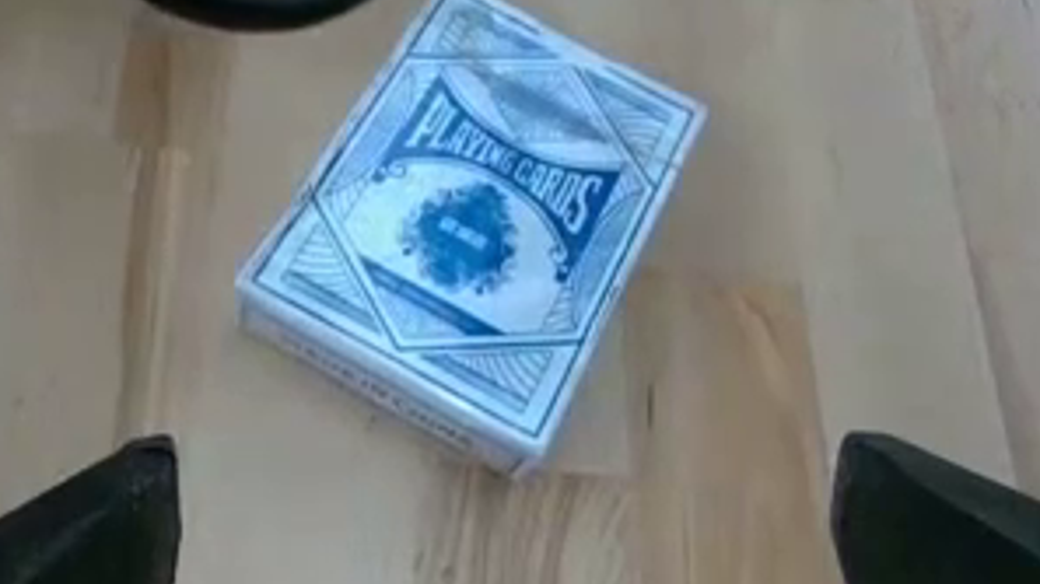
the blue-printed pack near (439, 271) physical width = 6.4 centimetres
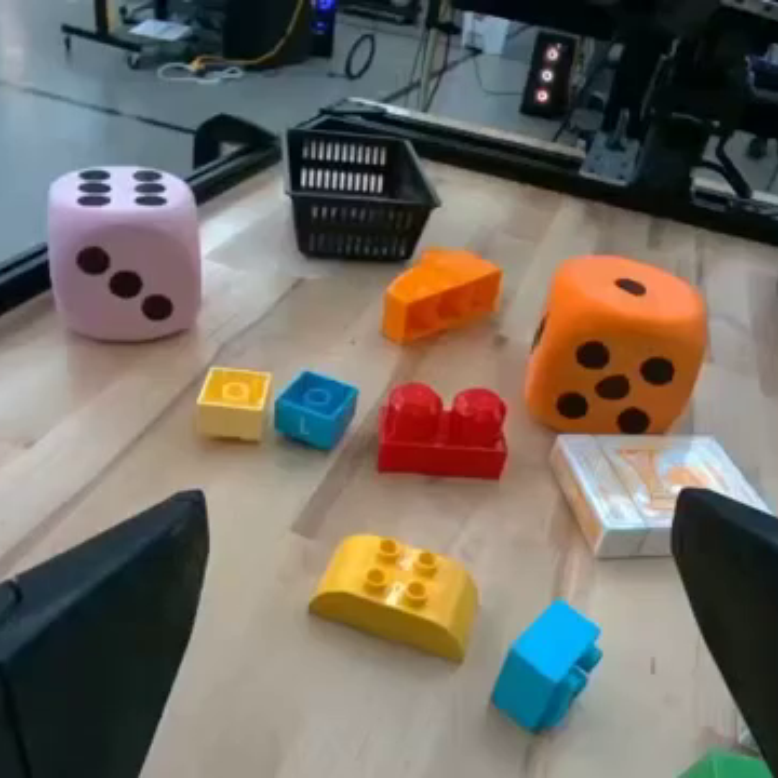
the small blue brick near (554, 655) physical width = 2.7 centimetres
